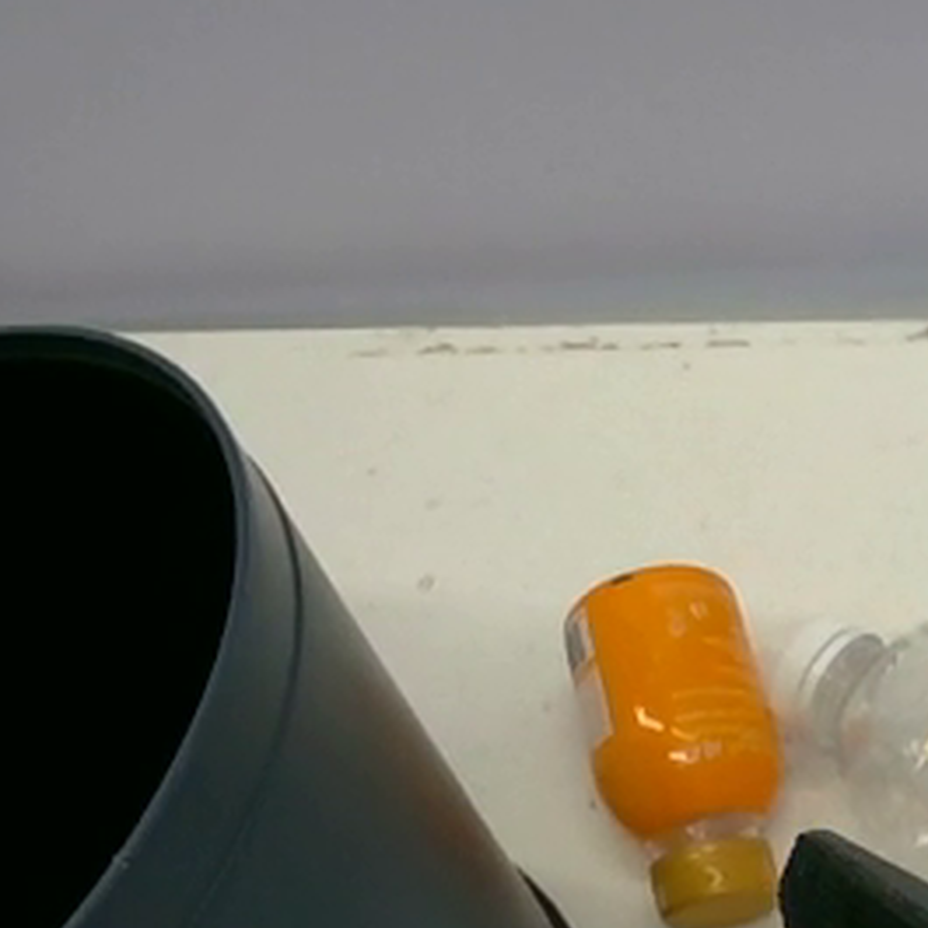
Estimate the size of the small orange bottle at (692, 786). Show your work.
Physical size ≈ 12.1 cm
Endpoints: (644, 572), (724, 927)
Size in the image = √((724 − 644)² + (927 − 572)²) = 364 px
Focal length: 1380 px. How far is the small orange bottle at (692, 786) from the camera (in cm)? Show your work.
Depth = focal length × physical size / size in the image = 1380 × 12.1 / 364 = 45.9 cm
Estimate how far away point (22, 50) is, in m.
0.694
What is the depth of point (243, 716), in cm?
24.7
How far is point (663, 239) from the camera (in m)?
0.646
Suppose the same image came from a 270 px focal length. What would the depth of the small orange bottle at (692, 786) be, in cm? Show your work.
Depth = focal length × physical size / size in the image = 270 × 12.1 / 364 = 9.0 cm
